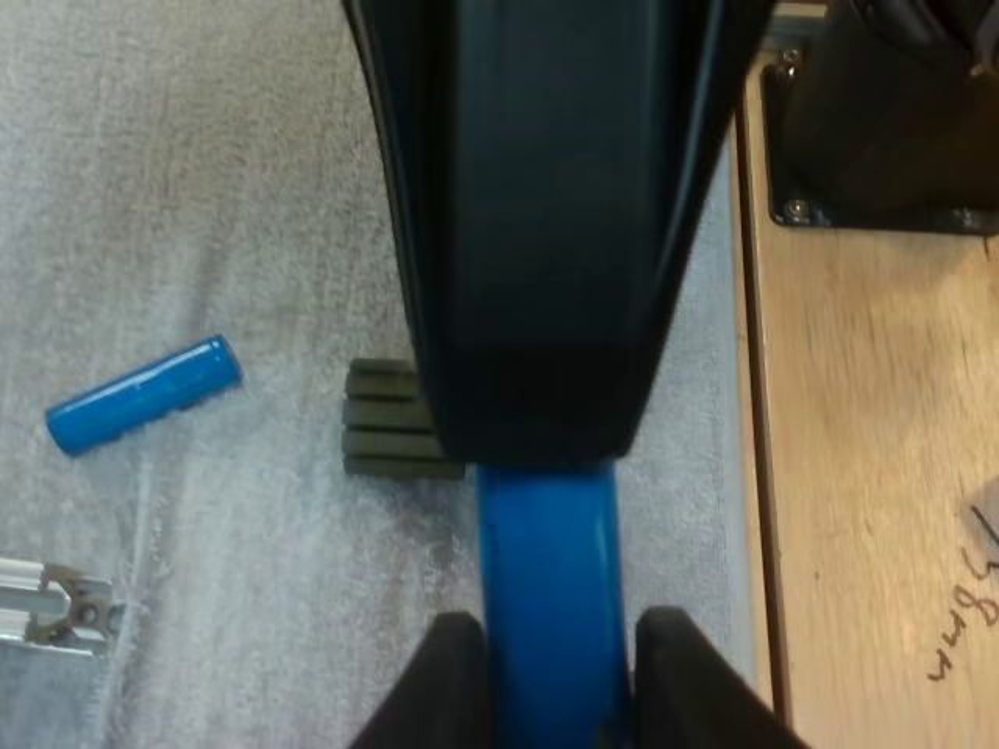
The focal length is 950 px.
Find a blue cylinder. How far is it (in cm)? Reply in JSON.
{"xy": [95, 417], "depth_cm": 32.8}
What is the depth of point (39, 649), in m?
0.312
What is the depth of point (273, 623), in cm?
31.8
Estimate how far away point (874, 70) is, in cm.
32.7
